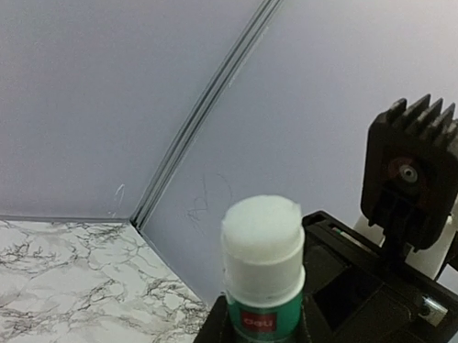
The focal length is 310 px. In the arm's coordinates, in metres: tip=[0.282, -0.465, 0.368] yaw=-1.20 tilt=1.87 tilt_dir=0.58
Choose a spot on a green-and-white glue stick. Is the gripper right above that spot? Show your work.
Green-and-white glue stick: at (262, 226)
Spot straight below the gripper: (265, 308)
Error right in the picture ≈ -0.023 m
Error up in the picture ≈ -0.031 m (as if seen from straight overhead; perspective puts the point's pixel above the landing spot)
Picture right, in the arm's axes = (cos(yaw), sin(yaw)) = (cos(-1.20), sin(-1.20)) = (0.362, -0.932)
Picture up, in the arm's axes = (-sin(yaw), cos(yaw)) = (0.932, 0.362)
Move = error right × picture right + error up × picture up = -0.023 × (0.362, -0.932) + (-0.031) × (0.932, 0.362) = (-0.037, 0.010) m
Target = tip + move = (0.282, -0.465) + (-0.037, 0.010) = (0.245, -0.455) m
Distance to move = √((-0.037)² + 0.010²) = 0.038 m
Lined up (within 0.02 m)? 0.038 ≥ 0.02, so no
